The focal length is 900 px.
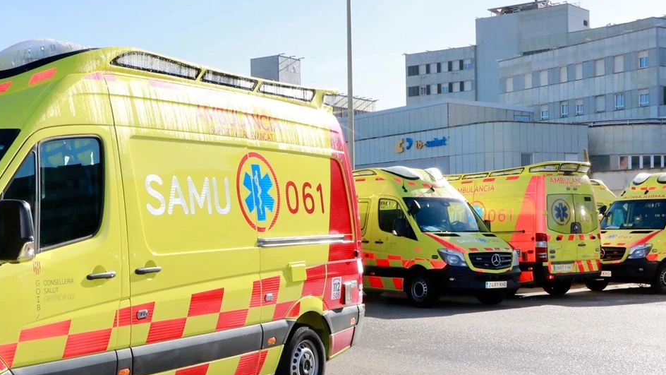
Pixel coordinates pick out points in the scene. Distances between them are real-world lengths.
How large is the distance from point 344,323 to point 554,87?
7788 centimetres

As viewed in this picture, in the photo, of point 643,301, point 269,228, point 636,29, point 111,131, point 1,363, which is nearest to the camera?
point 1,363

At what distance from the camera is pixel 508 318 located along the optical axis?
15.0 metres

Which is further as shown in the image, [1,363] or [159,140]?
[159,140]

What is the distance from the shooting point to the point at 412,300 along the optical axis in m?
17.1

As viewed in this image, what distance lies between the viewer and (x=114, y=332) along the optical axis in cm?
551

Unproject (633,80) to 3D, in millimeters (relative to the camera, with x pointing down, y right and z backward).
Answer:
(-8580, 24082, -77452)

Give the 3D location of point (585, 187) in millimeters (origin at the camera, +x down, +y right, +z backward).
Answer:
(27, 5242, -19776)

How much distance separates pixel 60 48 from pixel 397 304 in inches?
485

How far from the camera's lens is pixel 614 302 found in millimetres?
18180

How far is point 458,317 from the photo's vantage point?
14960 mm

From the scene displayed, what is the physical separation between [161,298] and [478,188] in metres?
15.4

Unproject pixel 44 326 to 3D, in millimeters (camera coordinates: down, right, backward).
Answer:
(802, -1667, -4986)

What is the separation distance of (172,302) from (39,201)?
131 centimetres

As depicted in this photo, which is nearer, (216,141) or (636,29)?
(216,141)

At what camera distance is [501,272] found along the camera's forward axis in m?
16.6

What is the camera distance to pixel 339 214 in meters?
8.30

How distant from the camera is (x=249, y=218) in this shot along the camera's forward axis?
22.8 ft

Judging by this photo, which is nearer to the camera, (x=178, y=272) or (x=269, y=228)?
(x=178, y=272)

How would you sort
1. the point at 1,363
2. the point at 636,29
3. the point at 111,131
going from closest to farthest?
1. the point at 1,363
2. the point at 111,131
3. the point at 636,29

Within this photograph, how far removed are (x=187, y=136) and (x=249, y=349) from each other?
1.72 m

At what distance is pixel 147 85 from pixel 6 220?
73.4 inches

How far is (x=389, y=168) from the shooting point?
17598 mm
